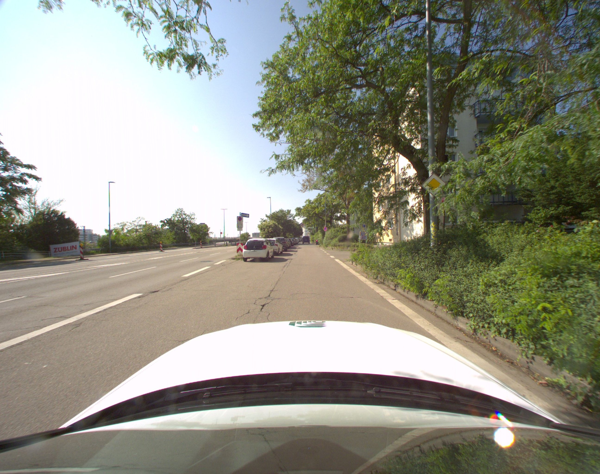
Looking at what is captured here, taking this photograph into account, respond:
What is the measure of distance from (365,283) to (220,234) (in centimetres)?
6139

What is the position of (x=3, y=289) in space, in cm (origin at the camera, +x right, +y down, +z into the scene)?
(-958, 169, 714)

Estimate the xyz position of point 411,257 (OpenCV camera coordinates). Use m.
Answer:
(2.93, 0.59, 6.10)

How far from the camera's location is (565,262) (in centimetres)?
256

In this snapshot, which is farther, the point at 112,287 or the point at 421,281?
the point at 112,287

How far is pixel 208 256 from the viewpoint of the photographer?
19.8 meters

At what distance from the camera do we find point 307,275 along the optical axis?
8.82m

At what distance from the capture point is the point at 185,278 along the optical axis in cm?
876

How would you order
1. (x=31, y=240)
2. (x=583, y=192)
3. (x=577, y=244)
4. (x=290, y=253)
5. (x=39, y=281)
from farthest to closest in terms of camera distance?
(x=31, y=240), (x=290, y=253), (x=583, y=192), (x=39, y=281), (x=577, y=244)

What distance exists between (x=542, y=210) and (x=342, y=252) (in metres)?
15.3

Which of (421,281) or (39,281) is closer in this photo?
(421,281)

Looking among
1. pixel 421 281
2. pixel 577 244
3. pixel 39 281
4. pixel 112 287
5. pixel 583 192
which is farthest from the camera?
pixel 583 192

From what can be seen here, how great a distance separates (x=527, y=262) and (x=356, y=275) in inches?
227

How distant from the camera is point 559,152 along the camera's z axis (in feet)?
6.41

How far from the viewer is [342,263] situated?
12889mm

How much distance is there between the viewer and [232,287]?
7.00 metres

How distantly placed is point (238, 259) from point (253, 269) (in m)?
5.06

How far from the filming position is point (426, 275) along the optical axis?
482 centimetres

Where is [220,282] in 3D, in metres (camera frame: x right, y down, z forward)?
(-2.95, 1.62, 7.96)

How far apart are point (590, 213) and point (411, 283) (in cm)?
1834

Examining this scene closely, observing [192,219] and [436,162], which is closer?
[436,162]

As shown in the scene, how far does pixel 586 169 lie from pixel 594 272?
735 inches

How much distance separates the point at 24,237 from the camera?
25327mm
